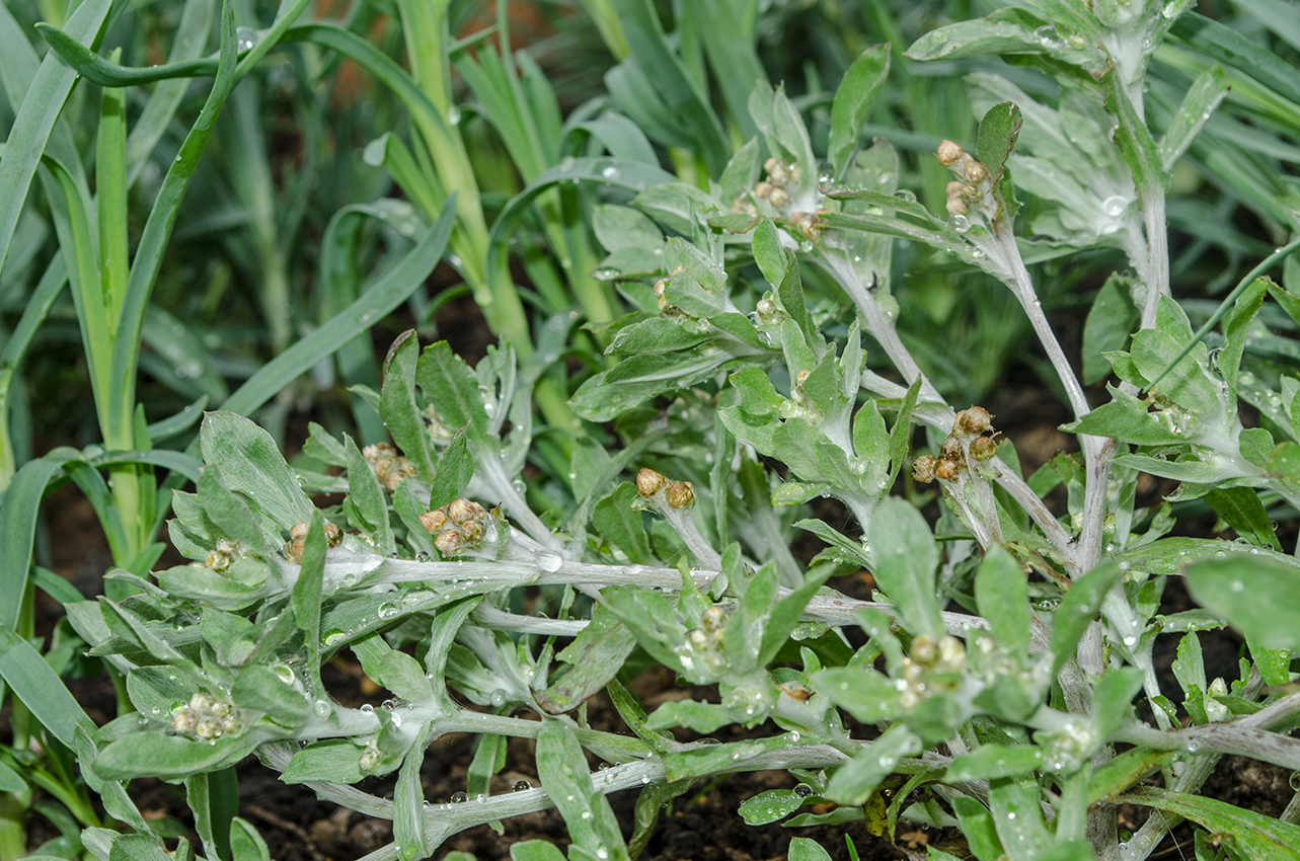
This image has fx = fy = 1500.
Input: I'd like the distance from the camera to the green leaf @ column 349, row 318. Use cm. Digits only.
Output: 25.4
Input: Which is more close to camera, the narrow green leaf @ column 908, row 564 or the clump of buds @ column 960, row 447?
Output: narrow green leaf
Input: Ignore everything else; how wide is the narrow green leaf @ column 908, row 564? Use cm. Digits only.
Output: 0.7
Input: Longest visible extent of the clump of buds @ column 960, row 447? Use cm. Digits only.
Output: 1.2
